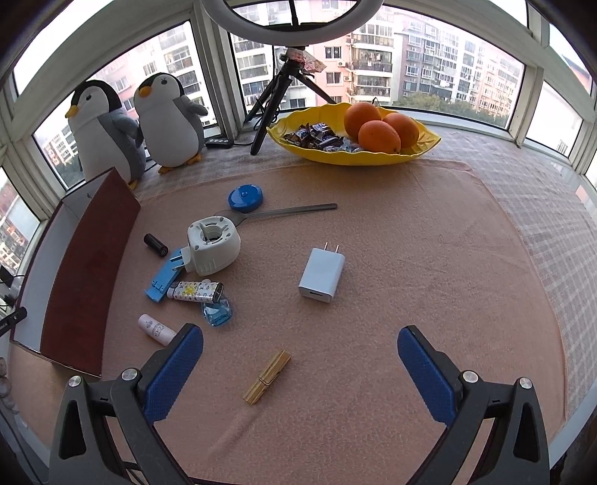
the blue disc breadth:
50 millimetres
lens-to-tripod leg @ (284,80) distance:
315 millimetres
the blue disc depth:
306 millimetres
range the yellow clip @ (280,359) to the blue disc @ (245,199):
215 millimetres
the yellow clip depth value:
190 millimetres
